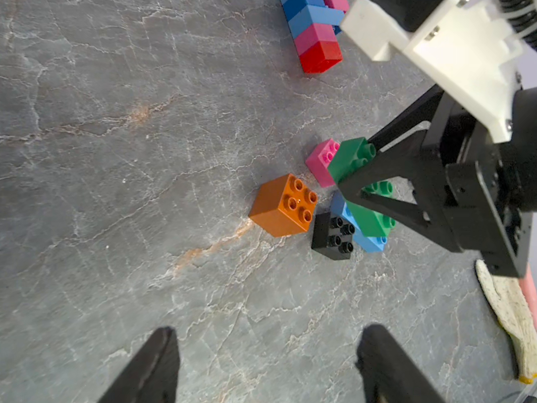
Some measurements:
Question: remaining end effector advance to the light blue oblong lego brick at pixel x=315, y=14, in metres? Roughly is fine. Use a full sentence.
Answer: Ignoring sideways offset, the light blue oblong lego brick at pixel x=315, y=14 is ahead of the fingertips along the approach axis by 0.32 metres.

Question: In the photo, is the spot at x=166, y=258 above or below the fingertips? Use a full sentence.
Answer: The spot at x=166, y=258 appears above the fingertips in the photo.

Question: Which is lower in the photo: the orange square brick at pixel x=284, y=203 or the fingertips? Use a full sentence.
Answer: The fingertips are lower in the photo.

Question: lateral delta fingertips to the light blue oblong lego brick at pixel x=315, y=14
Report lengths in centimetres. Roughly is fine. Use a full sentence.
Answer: The side-to-side move that centers the gripper on the light blue oblong lego brick at pixel x=315, y=14 is 5 centimetres to the right.

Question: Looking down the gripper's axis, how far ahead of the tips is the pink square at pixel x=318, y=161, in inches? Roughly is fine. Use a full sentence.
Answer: Only counting the approach direction, the pink square at pixel x=318, y=161 is forward of the fingertip plane by 9 inches.

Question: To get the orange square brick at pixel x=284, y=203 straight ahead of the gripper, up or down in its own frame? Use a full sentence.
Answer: For pointing at the orange square brick at pixel x=284, y=203, the required vertical shift in the gripper frame is down.

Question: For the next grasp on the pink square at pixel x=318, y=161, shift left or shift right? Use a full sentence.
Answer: Measured against the claw, the pink square at pixel x=318, y=161 lies right.

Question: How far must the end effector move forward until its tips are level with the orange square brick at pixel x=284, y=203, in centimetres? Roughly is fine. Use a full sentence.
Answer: Along the gripper's pointing direction, the orange square brick at pixel x=284, y=203 lies ahead of the fingertips by 15 centimetres.

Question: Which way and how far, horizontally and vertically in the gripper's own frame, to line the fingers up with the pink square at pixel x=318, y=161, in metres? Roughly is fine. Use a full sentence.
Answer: To center the pink square at pixel x=318, y=161 on the tool axis, the gripper moves 0.05 metres to the right and 0.07 metres down.

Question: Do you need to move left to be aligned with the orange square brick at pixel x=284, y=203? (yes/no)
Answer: no

